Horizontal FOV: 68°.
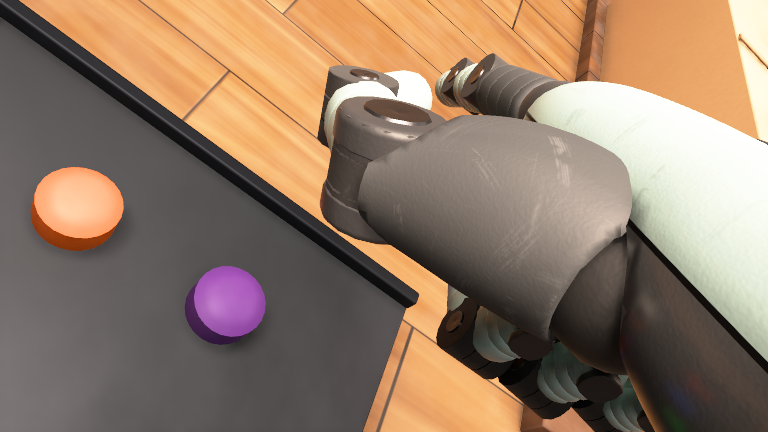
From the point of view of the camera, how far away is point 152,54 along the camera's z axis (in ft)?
1.36

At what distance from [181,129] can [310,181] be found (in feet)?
0.42

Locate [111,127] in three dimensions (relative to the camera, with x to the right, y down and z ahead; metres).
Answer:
(-0.158, -0.051, 0.328)

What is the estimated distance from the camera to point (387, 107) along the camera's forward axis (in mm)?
100

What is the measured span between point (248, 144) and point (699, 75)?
0.48 metres

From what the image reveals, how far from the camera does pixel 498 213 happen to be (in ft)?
0.26

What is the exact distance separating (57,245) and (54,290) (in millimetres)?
23

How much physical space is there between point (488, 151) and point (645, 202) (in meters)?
0.02

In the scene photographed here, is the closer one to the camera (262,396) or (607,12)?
(262,396)

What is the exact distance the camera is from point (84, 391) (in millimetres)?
262

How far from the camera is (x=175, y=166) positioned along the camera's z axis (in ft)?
1.12

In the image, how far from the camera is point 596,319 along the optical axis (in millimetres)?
72

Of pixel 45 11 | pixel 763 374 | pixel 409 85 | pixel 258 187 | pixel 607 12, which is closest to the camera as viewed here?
pixel 763 374

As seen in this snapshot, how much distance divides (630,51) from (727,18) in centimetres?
15.3

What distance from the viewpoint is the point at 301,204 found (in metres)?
0.43

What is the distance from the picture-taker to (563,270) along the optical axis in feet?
0.24

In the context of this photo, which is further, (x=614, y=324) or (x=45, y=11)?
(x=45, y=11)

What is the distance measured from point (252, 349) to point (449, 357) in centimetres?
18.7

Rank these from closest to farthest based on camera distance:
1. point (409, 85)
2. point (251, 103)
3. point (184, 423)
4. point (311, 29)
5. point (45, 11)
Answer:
point (409, 85) → point (184, 423) → point (45, 11) → point (251, 103) → point (311, 29)

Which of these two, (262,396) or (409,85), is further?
(262,396)

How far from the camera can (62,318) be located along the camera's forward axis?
0.886ft

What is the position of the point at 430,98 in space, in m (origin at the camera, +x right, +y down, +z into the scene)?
(0.012, -0.031, 0.149)

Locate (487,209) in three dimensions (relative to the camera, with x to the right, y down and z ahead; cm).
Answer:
(1.5, -0.1, 7.9)
